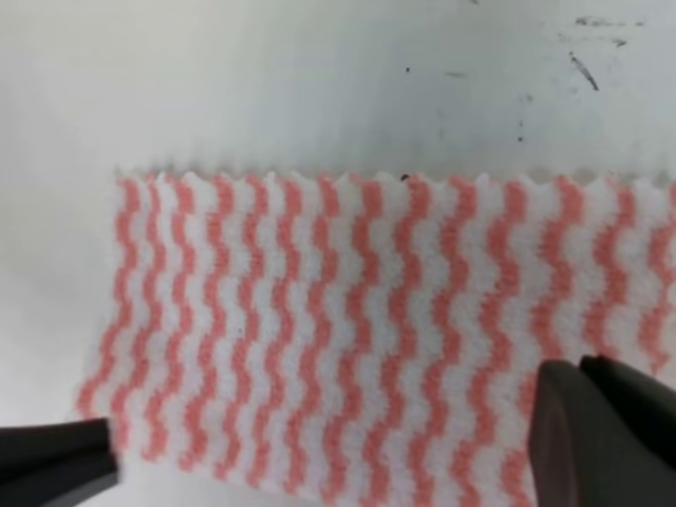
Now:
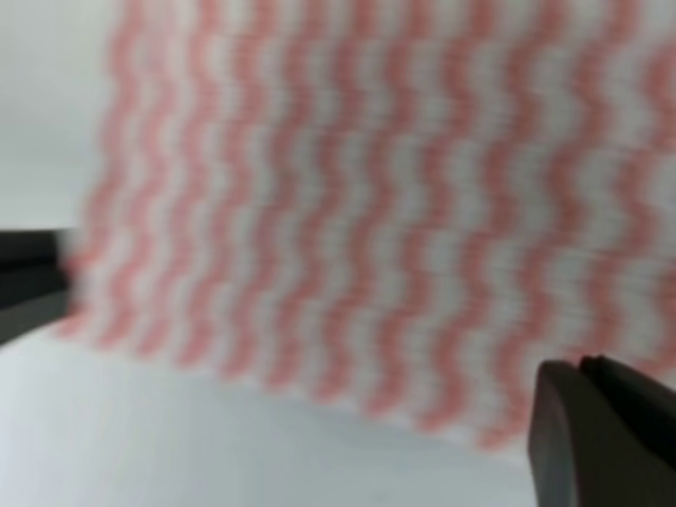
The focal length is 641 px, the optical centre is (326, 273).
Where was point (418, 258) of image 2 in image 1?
[346, 373]
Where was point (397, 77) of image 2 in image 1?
[323, 242]
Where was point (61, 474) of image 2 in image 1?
out of view
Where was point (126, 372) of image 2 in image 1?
[132, 474]
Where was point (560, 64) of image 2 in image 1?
[431, 233]
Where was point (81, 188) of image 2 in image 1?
[95, 329]
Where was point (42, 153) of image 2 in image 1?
[64, 302]
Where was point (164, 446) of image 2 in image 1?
out of view
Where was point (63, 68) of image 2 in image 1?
[80, 237]
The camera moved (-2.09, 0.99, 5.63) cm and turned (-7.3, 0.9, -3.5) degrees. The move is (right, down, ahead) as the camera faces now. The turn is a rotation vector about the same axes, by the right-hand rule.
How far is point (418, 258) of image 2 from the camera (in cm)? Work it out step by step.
In image 1: (346, 373)
Lens distortion: small
With the camera's turn undone = (346, 373) rotated by (7.3, -0.9, 3.5) degrees = (332, 291)
Shift in x = 332 - 418 = -86 px
Pixels from centre = 332 - 326 = 6 px
Depth = (focal length * move right - pixels from centre * move ahead) / shift = (641 * (-2.09) - 6 * 5.63) / (-86) = (-1339.69 - 33.78) / (-86) = -1373.47 / (-86) = 16.0 cm
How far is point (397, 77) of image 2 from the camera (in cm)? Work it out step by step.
In image 1: (323, 242)
Lens distortion: small
With the camera's turn undone = (323, 242) rotated by (7.3, -0.9, 3.5) degrees = (317, 159)
Shift in y = 159 - 77 = 82 px
Pixels from centre = 159 - 273 = -114 px
Depth = (focal length * move down - pixels from centre * move ahead) / shift = (641 * 0.99 - (-114) * 5.63) / 82 = (634.59 - (-641.82)) / 82 = 1276.41 / 82 = 15.6 cm
